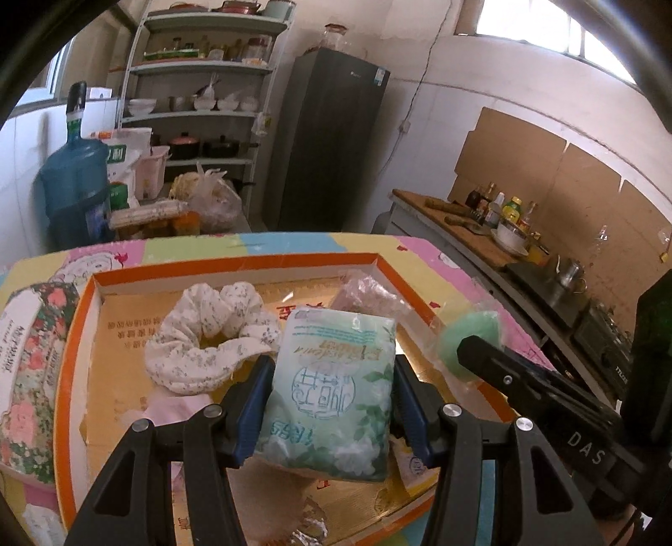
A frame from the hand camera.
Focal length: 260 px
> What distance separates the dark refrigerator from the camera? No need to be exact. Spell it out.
One thousand four hundred ninety-nine millimetres.
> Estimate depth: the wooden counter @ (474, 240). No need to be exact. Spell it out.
Eight hundred eight millimetres.
